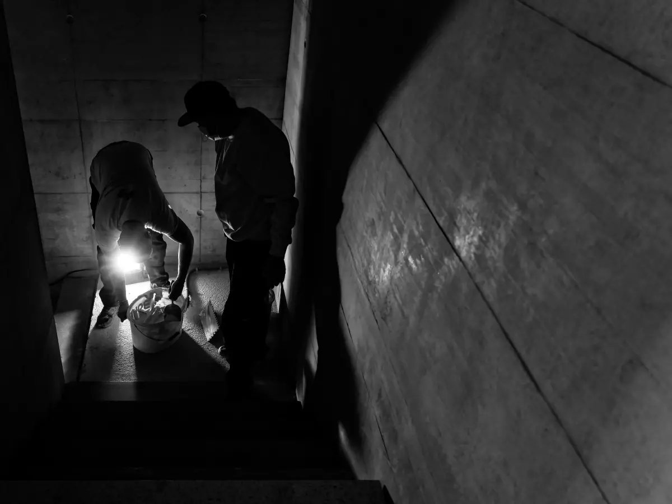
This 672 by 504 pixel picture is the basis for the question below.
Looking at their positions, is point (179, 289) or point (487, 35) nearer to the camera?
point (487, 35)

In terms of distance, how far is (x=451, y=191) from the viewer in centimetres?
123

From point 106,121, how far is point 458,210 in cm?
383

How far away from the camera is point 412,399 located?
4.86 feet

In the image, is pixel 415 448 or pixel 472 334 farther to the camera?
pixel 415 448

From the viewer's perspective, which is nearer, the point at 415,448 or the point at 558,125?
the point at 558,125

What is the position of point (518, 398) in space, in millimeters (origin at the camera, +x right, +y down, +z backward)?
(362, 290, -952)

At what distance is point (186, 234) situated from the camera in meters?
4.20

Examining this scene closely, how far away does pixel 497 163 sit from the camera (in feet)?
3.40

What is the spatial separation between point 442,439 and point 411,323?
0.35 m

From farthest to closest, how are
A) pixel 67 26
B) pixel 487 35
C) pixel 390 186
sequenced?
1. pixel 67 26
2. pixel 390 186
3. pixel 487 35

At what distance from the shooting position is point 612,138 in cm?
75

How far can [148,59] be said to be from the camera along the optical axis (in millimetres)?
3910

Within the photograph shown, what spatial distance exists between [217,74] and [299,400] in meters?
2.76

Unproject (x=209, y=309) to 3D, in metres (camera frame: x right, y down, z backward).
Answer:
(-1.20, 0.55, -4.57)

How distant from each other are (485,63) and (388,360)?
1015 mm

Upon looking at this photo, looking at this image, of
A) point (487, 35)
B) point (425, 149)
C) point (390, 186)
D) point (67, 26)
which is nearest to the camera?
point (487, 35)

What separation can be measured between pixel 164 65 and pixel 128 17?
0.42 metres

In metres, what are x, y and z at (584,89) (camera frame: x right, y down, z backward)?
(0.42, -0.27, -0.81)

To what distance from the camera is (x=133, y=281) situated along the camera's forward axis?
194 inches

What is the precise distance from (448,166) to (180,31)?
335 cm

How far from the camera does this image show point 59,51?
12.1 ft

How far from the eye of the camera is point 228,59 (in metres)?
4.00
